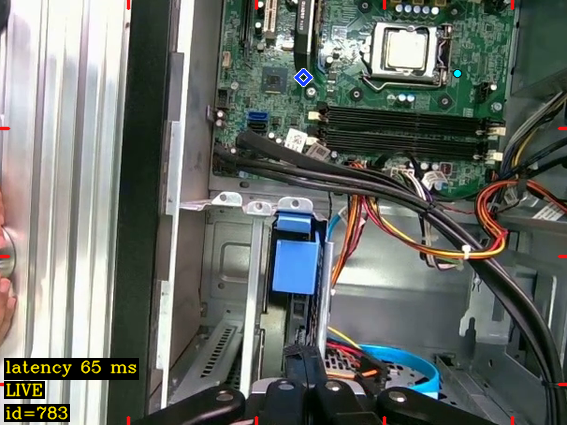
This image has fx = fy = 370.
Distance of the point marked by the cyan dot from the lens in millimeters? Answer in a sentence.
Measured from the camera, the point marked by the cyan dot is 314 mm away.

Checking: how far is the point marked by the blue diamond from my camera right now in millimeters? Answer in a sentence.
The point marked by the blue diamond sits 319 mm from the camera.

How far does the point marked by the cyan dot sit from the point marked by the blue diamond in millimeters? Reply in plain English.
Straight-line distance, the point marked by the blue diamond to the point marked by the cyan dot: 131 mm.

